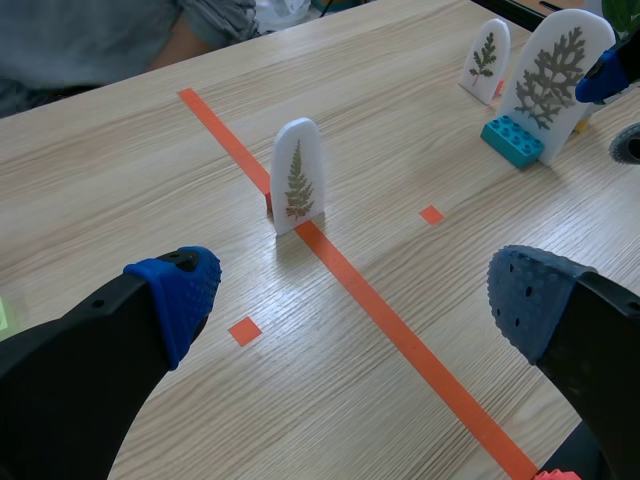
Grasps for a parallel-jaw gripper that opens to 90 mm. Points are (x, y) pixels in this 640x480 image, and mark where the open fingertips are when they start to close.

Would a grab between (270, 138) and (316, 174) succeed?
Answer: Yes

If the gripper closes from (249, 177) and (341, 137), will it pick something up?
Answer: Yes

